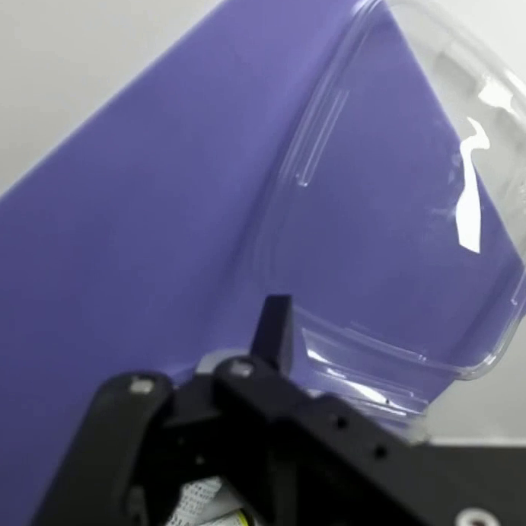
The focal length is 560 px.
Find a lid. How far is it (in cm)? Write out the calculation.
Position in the image: (434, 167)
Edge pixels: (333, 377), (496, 59)
Size in the image = sqrt((496 - 333)**2 + (377 - 59)**2) = 357 px
True size ~ 17.9 cm
Depth = focal length * true size / size in the image = 560 * 17.9 / 357 = 28.1 cm
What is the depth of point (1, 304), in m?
0.202
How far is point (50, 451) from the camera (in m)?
0.241
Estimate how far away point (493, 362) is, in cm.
37.2
